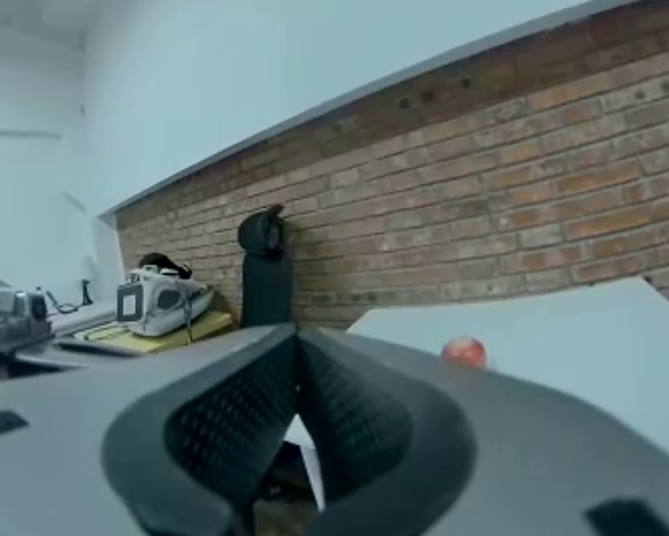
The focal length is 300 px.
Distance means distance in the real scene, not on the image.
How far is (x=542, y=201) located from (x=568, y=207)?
2.77 inches

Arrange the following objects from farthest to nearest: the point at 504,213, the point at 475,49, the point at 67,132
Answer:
the point at 67,132, the point at 504,213, the point at 475,49

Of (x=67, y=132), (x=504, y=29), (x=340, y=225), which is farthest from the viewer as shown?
(x=67, y=132)

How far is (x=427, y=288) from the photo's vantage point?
3.049ft

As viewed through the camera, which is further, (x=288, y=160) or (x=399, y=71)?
(x=288, y=160)

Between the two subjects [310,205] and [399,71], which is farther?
[310,205]

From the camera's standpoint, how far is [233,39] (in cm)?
89.5

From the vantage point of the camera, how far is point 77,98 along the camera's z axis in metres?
1.703

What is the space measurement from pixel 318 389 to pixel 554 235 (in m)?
0.846

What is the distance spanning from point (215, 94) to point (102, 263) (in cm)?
162.8

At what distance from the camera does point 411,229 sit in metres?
0.909

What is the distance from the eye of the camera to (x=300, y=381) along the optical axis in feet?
0.374

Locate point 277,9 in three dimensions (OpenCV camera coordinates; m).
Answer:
(-0.189, -0.855, 0.776)

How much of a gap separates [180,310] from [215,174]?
2.000 ft

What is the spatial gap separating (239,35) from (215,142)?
427 mm

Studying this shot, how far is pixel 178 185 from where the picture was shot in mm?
1446

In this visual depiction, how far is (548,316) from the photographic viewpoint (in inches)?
25.65

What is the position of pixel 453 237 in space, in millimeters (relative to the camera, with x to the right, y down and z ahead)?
(341, -76, 852)

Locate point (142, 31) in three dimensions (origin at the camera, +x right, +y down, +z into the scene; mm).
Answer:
(-1096, -1260, 1185)

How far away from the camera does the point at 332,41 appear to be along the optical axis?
727mm

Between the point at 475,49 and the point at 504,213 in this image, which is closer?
the point at 475,49

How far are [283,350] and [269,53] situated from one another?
1.052 metres

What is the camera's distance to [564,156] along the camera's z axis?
648 mm
